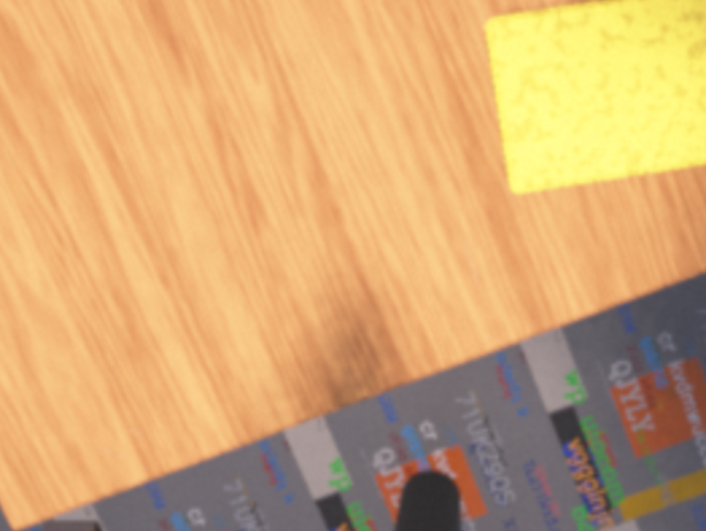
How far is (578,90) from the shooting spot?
22.7 cm

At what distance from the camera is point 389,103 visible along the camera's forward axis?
0.263 metres

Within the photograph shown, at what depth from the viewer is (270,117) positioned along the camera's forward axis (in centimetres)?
27.1

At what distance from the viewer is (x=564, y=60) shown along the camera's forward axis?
22.6cm

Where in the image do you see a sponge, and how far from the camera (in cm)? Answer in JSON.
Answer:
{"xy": [631, 84], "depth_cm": 22.4}

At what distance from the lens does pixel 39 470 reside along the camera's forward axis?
12.41 inches
